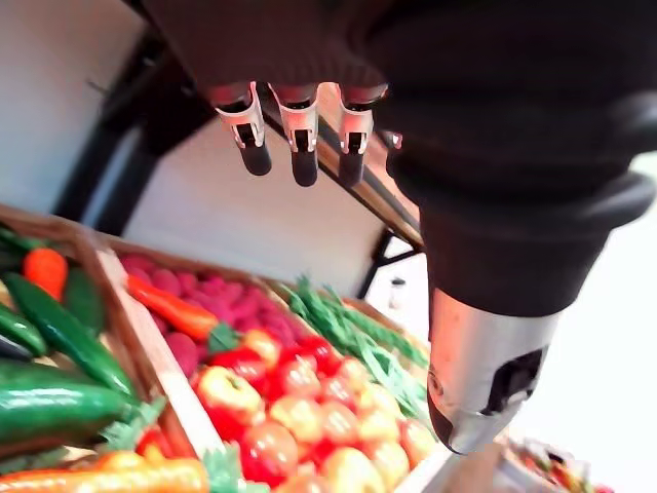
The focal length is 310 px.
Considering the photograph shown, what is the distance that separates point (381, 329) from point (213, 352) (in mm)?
583

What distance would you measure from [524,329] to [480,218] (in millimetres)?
35

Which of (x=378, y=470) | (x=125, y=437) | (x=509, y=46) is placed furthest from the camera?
(x=378, y=470)

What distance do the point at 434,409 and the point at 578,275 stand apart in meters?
0.070

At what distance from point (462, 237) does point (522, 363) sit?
4.3cm

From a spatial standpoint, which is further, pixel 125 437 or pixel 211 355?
pixel 211 355

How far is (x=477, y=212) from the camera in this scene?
62mm

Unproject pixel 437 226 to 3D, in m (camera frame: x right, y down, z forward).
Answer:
(0.023, -0.007, 0.072)

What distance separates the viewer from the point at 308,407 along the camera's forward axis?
38.2 centimetres

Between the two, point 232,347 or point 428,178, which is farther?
point 232,347

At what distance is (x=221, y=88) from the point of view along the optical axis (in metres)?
0.103

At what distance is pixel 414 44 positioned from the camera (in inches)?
2.00

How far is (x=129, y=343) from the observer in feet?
1.195

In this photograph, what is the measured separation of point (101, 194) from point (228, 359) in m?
0.417

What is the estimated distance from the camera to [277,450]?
0.310 meters

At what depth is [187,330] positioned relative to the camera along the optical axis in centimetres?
43.2

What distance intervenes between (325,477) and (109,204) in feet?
1.944

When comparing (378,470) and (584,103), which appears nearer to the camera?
(584,103)

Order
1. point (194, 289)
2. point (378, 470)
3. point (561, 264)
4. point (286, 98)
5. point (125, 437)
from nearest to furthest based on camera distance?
point (561, 264)
point (286, 98)
point (125, 437)
point (378, 470)
point (194, 289)

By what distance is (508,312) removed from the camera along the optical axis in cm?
7.6

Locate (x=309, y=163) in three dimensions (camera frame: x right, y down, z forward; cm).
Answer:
(-1.7, -5.6, 18.9)

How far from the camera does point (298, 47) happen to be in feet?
0.217

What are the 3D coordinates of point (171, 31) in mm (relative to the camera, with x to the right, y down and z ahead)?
(-38, -51, 71)
